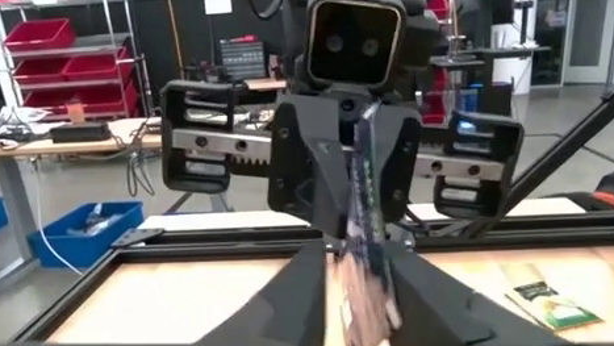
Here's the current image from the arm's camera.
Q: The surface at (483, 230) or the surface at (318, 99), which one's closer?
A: The surface at (318, 99)
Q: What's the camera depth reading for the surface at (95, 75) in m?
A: Approx. 3.97 meters
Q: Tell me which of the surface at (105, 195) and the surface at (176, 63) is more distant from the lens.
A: The surface at (176, 63)
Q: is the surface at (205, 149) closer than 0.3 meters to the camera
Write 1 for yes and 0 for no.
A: 1
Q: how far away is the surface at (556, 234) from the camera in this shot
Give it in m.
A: Approx. 0.57 meters
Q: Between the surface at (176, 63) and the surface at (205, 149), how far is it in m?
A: Approx. 4.44 meters
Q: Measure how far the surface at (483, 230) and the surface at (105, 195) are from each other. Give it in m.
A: Approx. 3.23 meters
